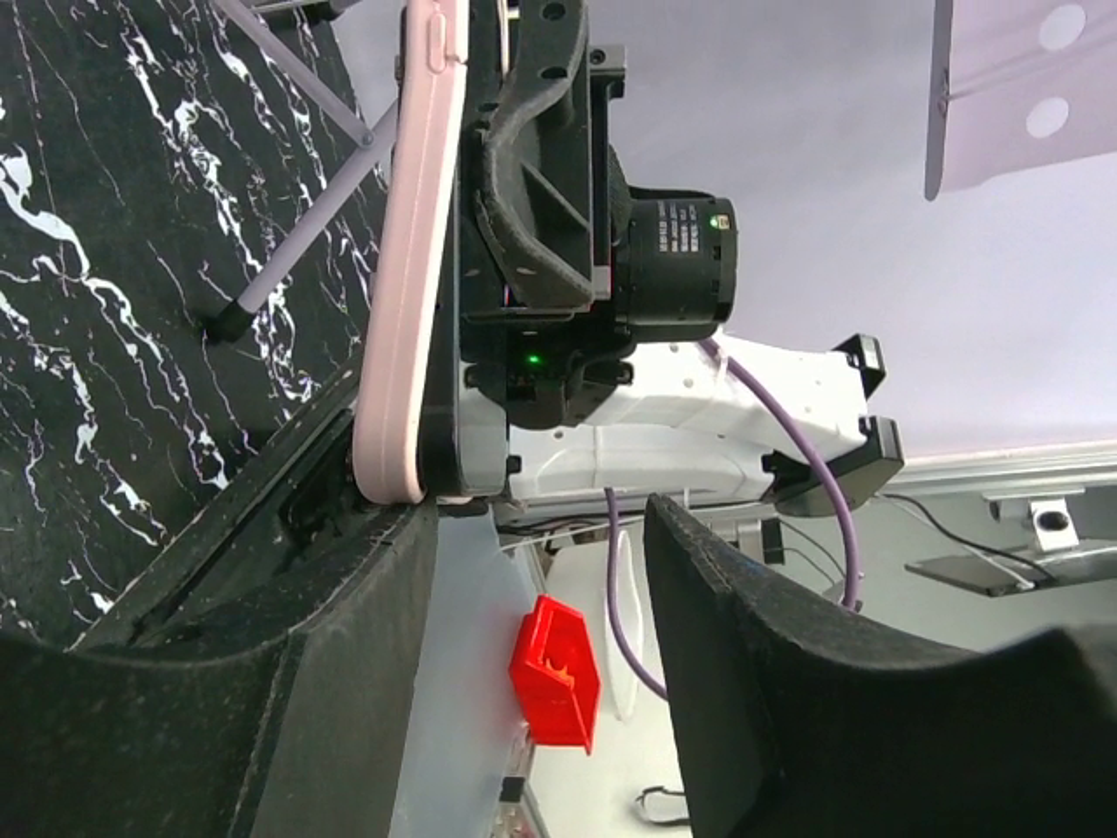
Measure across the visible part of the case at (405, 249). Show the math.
True size ≈ 1.1 cm
Opposite edges: (381, 247), (442, 254)
Size in pixels = √((442 - 381)² + (254 - 247)²) = 61 px
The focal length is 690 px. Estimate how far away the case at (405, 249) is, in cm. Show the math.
Depth = focal length · true size / size in pixels = 690 · 1.1 / 61 = 12.4 cm
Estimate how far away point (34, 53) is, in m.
0.339
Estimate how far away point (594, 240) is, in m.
0.227
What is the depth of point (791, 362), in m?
0.426
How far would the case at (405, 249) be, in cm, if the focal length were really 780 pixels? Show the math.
Depth = focal length · true size / size in pixels = 780 · 1.1 / 61 = 14.1 cm
